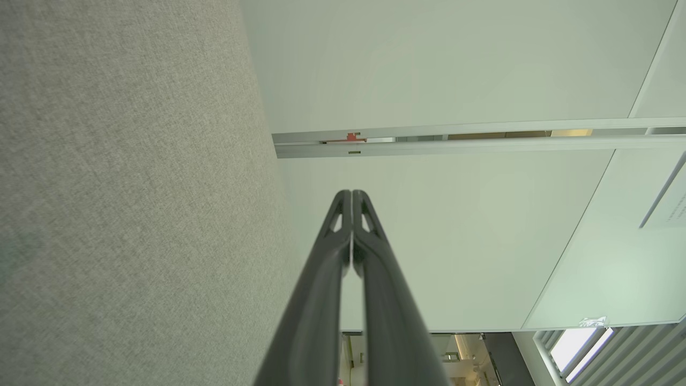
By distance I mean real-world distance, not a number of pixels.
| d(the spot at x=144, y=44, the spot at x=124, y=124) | 5.9 centimetres |
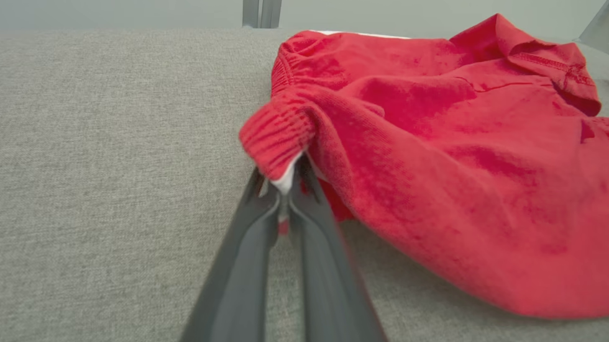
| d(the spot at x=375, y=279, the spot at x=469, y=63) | 22.3 centimetres |
